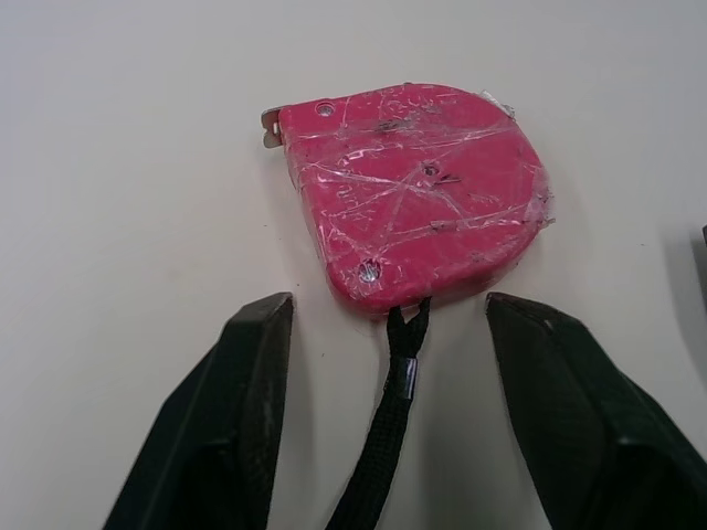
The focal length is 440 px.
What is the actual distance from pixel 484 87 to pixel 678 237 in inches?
2.72

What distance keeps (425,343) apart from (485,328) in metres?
0.015

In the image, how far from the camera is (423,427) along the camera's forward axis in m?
0.091

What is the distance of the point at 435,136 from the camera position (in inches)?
4.22

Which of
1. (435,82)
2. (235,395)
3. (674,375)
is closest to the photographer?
(235,395)

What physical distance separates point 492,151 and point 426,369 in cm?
5.5

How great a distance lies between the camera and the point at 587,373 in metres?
0.066

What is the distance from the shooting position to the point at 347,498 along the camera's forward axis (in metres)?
0.083

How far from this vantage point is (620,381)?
6.5cm

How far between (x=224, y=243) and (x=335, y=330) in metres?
0.036

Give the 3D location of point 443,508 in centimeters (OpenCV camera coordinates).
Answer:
(1.7, 4.7, 8.4)

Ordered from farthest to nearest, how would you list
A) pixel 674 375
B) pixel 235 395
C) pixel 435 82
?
1. pixel 435 82
2. pixel 674 375
3. pixel 235 395

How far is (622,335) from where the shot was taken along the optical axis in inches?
3.77

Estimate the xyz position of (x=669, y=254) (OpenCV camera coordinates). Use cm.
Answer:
(7.8, -0.3, 10.6)

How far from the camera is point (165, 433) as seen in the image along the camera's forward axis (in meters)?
0.062

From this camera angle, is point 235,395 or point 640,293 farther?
point 640,293

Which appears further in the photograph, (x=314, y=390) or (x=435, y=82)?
(x=435, y=82)

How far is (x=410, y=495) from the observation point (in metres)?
0.085

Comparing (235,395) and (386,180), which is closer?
(235,395)

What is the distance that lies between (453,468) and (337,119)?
8.5 cm

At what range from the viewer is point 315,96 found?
132 millimetres

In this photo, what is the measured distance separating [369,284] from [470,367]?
30 millimetres

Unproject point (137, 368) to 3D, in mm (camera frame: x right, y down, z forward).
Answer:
(-48, 22, 93)
